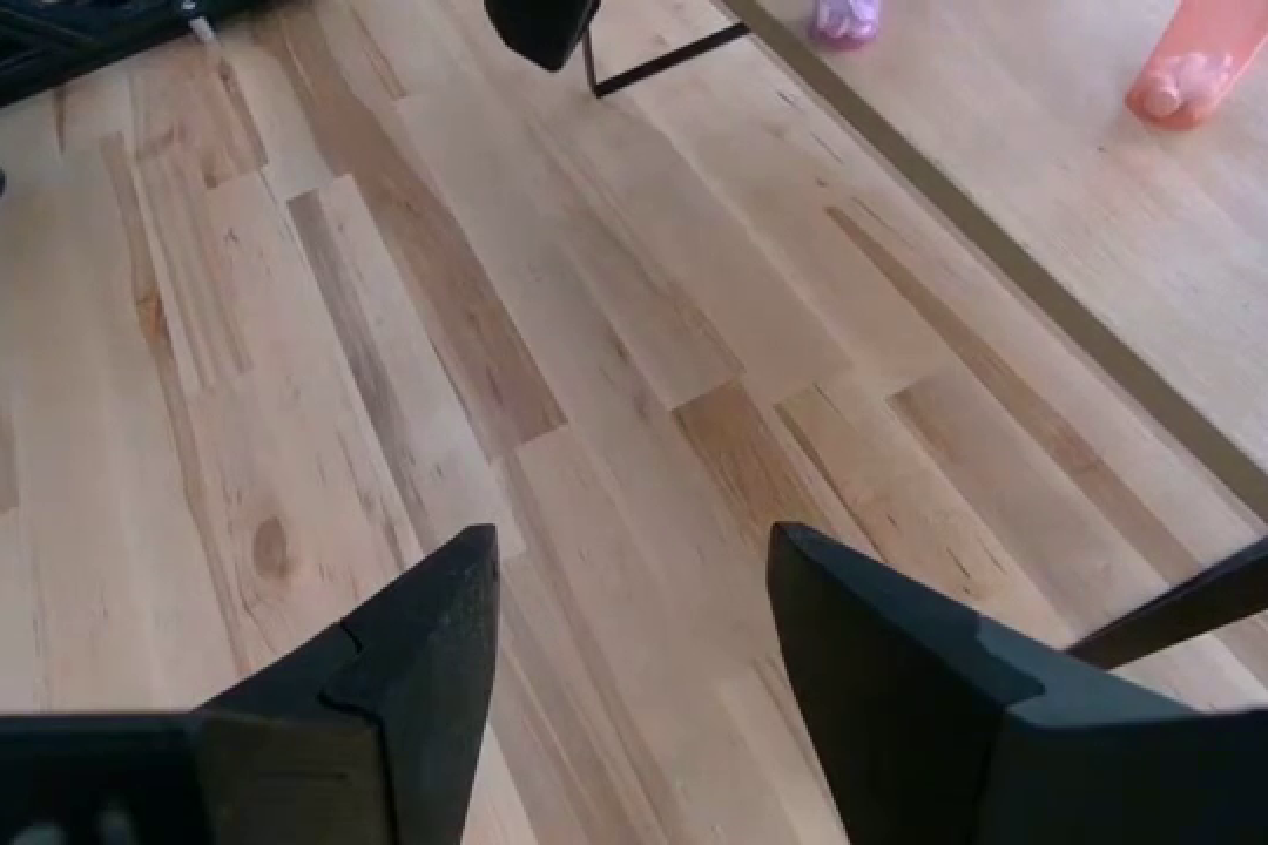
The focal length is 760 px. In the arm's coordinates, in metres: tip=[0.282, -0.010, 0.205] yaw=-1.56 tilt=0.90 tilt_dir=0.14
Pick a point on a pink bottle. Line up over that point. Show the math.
Pink bottle: at (1219, 59)
Spot straight below the gripper: (690, 754)
Offset right in the image ≈ 0.163 m
Offset up in the image ≈ 0.155 m
Image right, in the arm's axes = (cos(yaw), sin(yaw)) = (cos(-1.56), sin(-1.56)) = (0.011, -1.000)
Image up, in the arm's axes = (-sin(yaw), cos(yaw)) = (1.000, 0.011)
Move = offset right * image right + offset up * image up = 0.163 * (0.011, -1.000) + 0.155 * (1.000, 0.011) = (0.157, -0.161) m
Goal = tip + move = (0.282, -0.010) + (0.157, -0.161) = (0.439, -0.171) m
Length of the move = sqrt(0.157^2 + (-0.161)^2) = 0.225 m
Lined up to begin with (within 0.02 m)? 0.225 >= 0.02, so no
